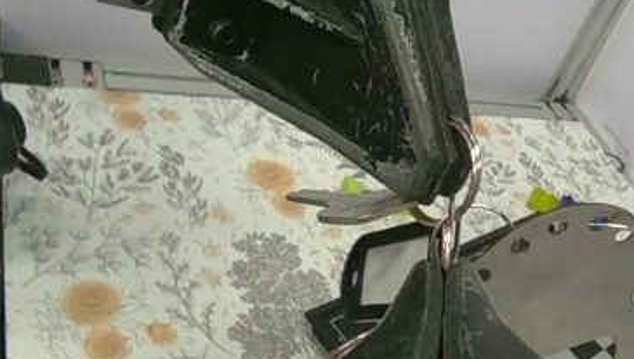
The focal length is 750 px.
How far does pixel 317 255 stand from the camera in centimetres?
67.2

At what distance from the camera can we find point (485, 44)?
980 millimetres

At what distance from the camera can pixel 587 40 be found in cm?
100.0

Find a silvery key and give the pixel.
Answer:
(355, 205)

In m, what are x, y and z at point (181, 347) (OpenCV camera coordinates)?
(-0.095, 0.122, 0.568)

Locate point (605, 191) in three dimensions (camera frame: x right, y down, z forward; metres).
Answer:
(0.354, 0.015, 0.880)

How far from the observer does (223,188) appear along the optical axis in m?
0.70

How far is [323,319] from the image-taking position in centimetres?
59.6

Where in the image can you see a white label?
(400,266)

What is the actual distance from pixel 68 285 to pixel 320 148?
0.29 metres

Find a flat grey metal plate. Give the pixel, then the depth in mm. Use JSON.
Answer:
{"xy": [567, 273], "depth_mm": 143}

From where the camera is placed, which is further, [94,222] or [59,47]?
[59,47]

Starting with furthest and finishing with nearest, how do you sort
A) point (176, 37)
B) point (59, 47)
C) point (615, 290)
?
point (59, 47), point (176, 37), point (615, 290)

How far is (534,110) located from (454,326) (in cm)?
95.6

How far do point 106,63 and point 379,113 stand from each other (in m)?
0.73

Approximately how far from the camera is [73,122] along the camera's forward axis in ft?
2.36

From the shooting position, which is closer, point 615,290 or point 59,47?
point 615,290

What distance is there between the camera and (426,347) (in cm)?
9.6

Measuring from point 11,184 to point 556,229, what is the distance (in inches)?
22.71

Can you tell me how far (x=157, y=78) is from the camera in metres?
0.83
